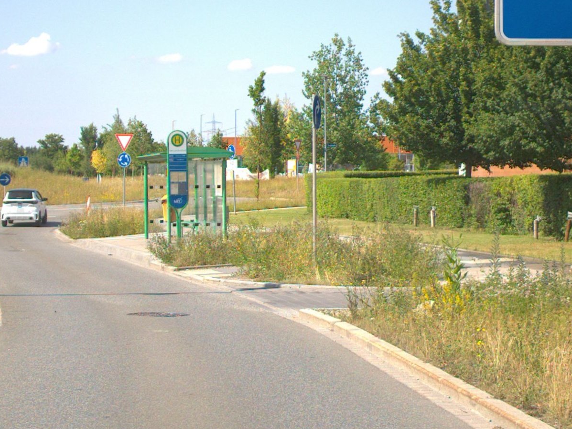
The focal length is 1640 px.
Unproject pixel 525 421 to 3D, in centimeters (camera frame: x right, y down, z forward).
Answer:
(151, 130, 1035)

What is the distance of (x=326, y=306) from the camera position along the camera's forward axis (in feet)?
70.8

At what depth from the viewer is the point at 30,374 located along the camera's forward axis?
13.5 metres

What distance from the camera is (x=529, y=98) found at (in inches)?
1344

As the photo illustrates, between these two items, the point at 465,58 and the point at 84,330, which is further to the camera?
the point at 465,58

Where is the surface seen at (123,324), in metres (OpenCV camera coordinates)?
(-1.85, 1.24, 18.66)

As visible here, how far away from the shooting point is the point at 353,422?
35.7ft

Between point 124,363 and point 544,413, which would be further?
point 124,363

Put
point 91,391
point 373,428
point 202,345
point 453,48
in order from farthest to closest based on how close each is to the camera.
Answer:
point 453,48, point 202,345, point 91,391, point 373,428

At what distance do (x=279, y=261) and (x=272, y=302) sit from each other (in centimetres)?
504

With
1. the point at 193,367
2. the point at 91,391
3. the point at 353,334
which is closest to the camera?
the point at 91,391

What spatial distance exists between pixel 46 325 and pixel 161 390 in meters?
6.13

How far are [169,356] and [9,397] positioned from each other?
3.05 m

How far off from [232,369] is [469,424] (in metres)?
3.35

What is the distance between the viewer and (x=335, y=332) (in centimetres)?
1793

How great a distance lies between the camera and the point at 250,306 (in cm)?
2182

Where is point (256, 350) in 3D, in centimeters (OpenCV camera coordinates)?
(-28, 131, 1581)

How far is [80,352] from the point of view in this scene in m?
15.5

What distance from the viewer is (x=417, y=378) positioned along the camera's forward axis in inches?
532

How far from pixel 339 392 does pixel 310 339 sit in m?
4.51

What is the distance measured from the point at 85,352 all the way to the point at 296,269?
39.8 feet

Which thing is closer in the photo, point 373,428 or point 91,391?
point 373,428

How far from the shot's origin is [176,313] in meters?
20.6
